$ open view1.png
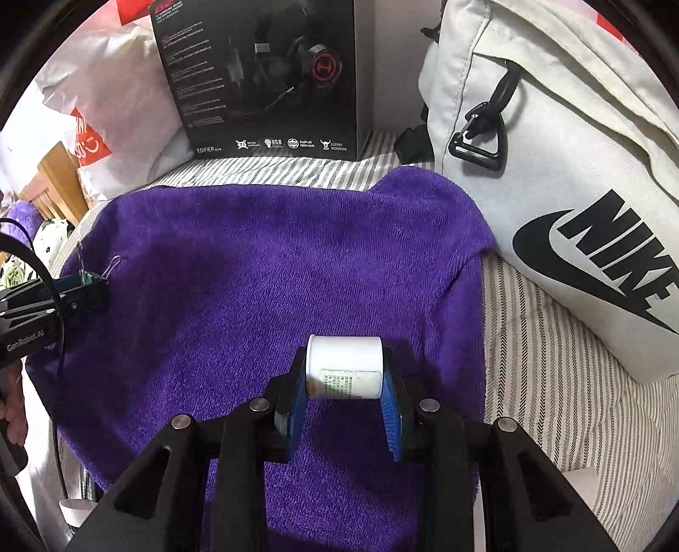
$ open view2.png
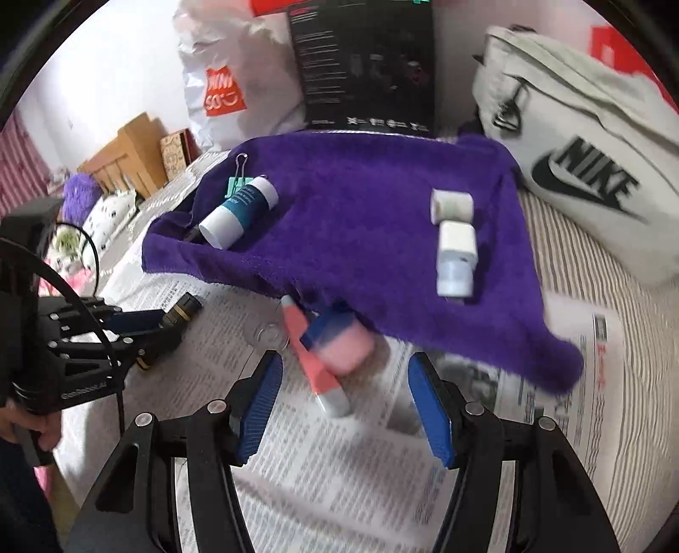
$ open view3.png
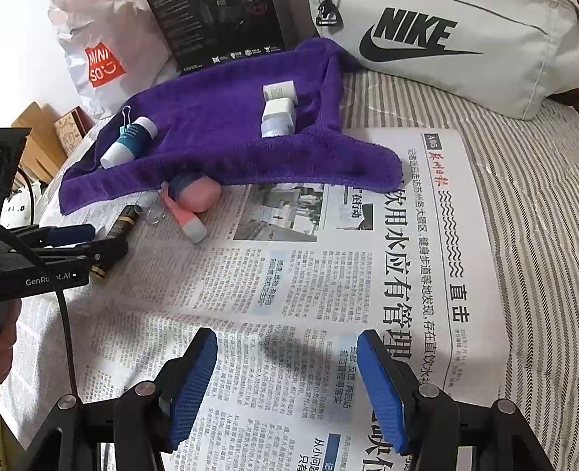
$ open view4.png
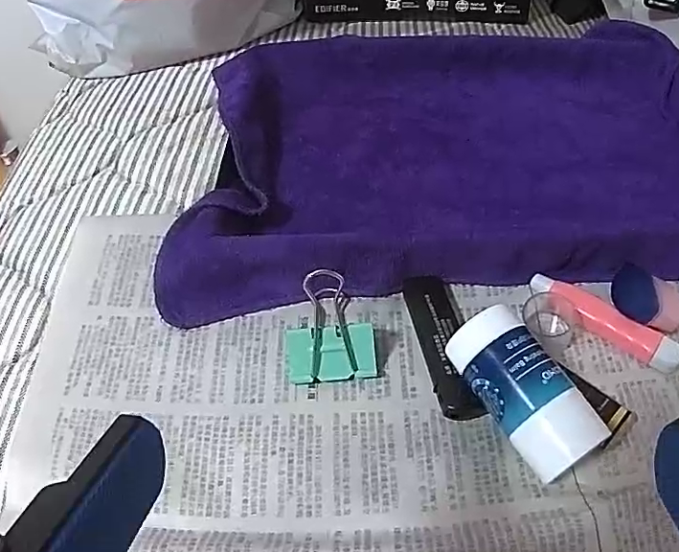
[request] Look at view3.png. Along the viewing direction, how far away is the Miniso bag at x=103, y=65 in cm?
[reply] Roughly 34.5 centimeters from the viewpoint.
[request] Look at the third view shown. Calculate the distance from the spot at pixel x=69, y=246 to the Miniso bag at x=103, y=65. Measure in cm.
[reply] ~34.0 centimeters
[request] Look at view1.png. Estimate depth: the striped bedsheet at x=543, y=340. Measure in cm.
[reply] Approximately 13.1 centimeters.
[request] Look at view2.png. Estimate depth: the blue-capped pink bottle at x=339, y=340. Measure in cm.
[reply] The depth is 14.1 centimeters.
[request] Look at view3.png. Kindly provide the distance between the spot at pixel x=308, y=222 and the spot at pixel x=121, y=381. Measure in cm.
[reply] It's about 17.2 centimeters.
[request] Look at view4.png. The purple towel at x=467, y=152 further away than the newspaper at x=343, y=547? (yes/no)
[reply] yes
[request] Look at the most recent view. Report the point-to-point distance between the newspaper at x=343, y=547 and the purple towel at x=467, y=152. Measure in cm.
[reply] Estimated: 25.6 centimeters.
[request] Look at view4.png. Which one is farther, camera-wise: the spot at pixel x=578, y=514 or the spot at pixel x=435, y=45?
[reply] Looks like the spot at pixel x=435, y=45.
